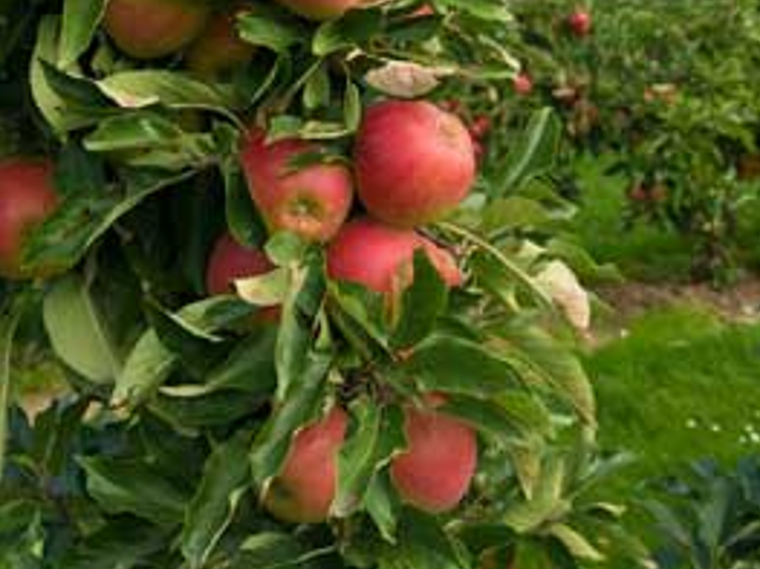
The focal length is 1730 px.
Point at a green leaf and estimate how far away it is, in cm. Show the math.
Position in the image: (215, 501)
Endpoints: (189, 564), (241, 437)
Apparent size = √((241 − 189)² + (564 − 437)²) = 137 px
Real size ≈ 7.4 cm
Distance = focal length × real size ÷ apparent size = 1730 × 7.4 ÷ 137 = 93.4 cm
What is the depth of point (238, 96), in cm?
97.4
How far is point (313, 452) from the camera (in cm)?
94.5
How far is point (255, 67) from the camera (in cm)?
99.5
